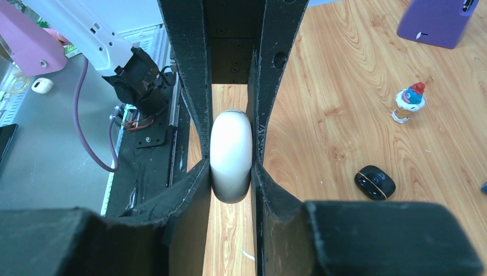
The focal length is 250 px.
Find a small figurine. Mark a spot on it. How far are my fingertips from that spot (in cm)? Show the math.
Where the fingertips would meet: at (231, 166), depth ≈ 14.9 cm
Small figurine: at (410, 102), depth ≈ 37.8 cm
Ahead = object depth - fingertip depth = 37.8 - 14.9 = 22.9 cm
Right of the fingertips ≈ 26.8 cm
Down from the fingertips ≈ -7.1 cm
Distance = sqrt(ahead^2 + right^2 + down^2) = sqrt(22.9^2 + 26.8^2 + (-7.1)^2) = 36.0 cm
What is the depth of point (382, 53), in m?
0.502
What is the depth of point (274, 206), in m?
0.078
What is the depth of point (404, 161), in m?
0.390
